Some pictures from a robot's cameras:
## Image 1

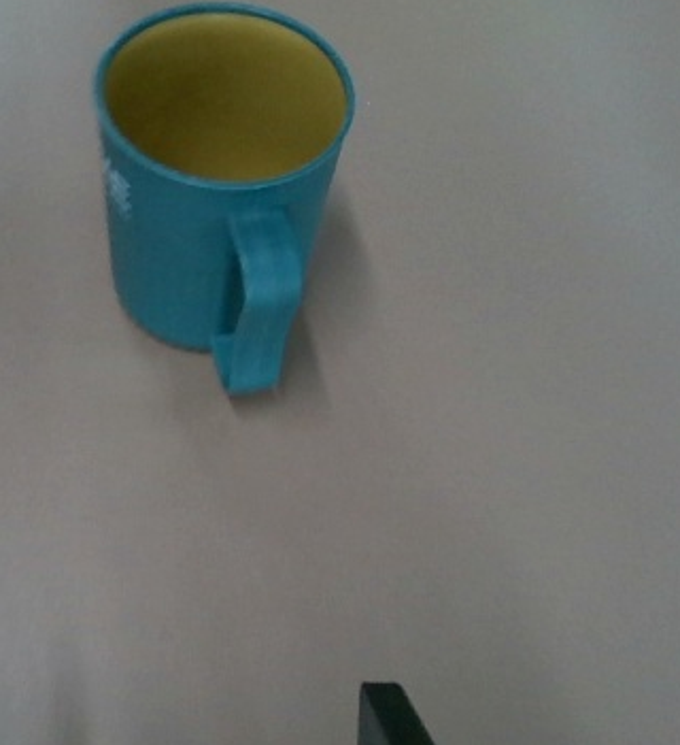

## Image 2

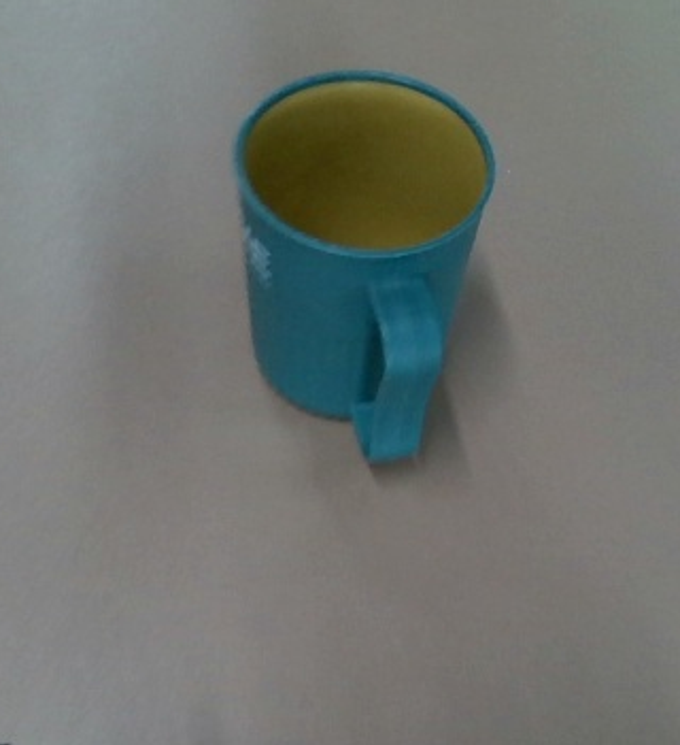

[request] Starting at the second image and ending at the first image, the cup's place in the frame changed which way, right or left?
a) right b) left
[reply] b
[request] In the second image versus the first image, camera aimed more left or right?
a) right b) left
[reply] b
